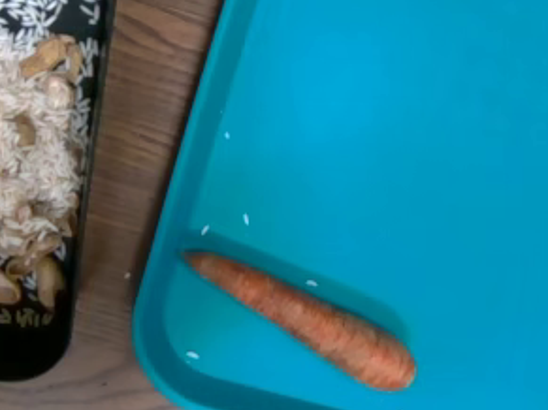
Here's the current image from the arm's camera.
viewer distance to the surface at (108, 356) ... 29.3 cm.
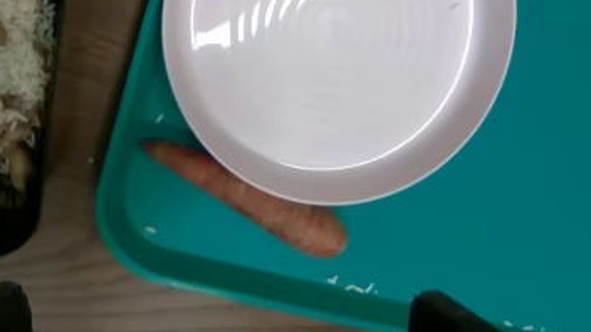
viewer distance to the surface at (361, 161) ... 31.7 cm.
